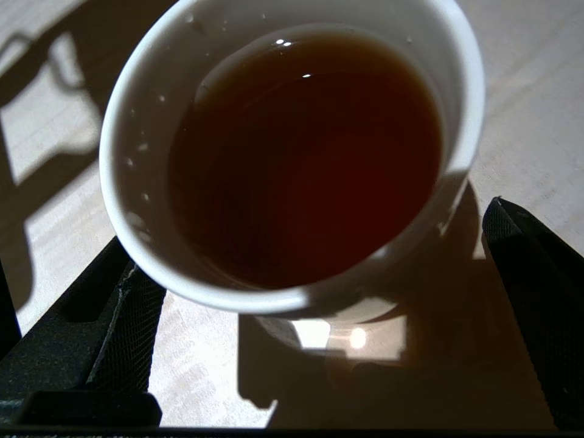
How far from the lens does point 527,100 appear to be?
0.15 metres

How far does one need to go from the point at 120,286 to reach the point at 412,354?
0.11m

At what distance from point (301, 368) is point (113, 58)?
20.1 cm

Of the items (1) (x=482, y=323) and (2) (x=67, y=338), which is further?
(1) (x=482, y=323)

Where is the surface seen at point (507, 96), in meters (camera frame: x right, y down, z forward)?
(0.090, -0.051, 0.158)

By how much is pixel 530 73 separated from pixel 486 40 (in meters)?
0.02

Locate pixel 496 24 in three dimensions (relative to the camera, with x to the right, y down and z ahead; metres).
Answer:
(0.090, -0.086, 0.167)

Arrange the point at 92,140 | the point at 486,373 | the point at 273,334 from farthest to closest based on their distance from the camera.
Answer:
1. the point at 92,140
2. the point at 273,334
3. the point at 486,373

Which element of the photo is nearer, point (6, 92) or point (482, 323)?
point (482, 323)

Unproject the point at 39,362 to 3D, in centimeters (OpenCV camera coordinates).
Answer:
(-4.1, 2.3, 6.4)

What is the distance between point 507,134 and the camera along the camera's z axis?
0.15 m

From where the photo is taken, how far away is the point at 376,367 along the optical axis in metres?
0.14

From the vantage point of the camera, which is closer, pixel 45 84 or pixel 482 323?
pixel 482 323

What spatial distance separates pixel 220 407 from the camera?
15.6cm

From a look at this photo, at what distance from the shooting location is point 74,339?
6.5 cm

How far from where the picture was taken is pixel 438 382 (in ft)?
0.45

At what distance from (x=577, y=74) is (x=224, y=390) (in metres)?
0.19

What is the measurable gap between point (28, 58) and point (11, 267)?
13.6cm

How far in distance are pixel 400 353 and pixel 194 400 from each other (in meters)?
0.09

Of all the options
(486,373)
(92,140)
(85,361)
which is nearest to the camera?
(85,361)

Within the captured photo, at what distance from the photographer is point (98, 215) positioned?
0.654 feet

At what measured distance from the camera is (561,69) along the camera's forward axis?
155mm

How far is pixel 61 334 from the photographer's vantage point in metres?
0.07
